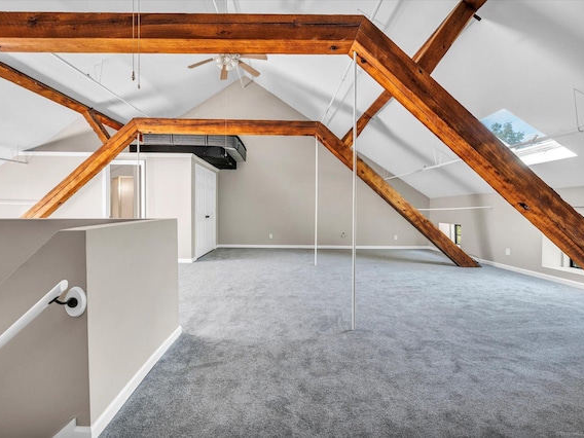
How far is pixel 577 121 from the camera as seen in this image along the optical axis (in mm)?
2867

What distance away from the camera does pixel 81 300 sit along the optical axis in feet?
4.21

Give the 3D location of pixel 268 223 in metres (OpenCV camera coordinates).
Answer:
(-0.65, 0.13, 8.04)

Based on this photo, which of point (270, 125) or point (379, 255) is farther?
point (379, 255)

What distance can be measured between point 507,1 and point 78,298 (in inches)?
147

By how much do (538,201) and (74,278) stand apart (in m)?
3.09

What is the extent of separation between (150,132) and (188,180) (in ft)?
4.18

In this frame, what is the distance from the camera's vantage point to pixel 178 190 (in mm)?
5911

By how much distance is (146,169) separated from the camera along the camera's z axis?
589 cm

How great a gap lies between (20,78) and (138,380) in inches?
209

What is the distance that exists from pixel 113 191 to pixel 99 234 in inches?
329

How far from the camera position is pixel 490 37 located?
291 centimetres

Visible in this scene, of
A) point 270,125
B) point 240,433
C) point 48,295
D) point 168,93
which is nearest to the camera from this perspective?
point 48,295

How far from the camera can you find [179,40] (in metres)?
2.23

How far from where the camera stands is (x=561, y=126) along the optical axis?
130 inches

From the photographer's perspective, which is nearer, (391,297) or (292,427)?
(292,427)

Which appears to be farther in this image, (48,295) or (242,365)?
(242,365)

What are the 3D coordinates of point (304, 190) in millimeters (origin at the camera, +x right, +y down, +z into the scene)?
(336, -770, 8025)

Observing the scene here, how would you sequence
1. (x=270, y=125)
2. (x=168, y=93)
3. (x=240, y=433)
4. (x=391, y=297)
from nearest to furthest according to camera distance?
(x=240, y=433) < (x=391, y=297) < (x=270, y=125) < (x=168, y=93)

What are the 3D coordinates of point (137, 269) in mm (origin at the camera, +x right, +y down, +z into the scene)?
(-967, 317, 1803)

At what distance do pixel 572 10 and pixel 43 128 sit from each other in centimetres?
816

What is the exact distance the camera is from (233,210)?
7971mm

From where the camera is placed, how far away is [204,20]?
2.18 meters
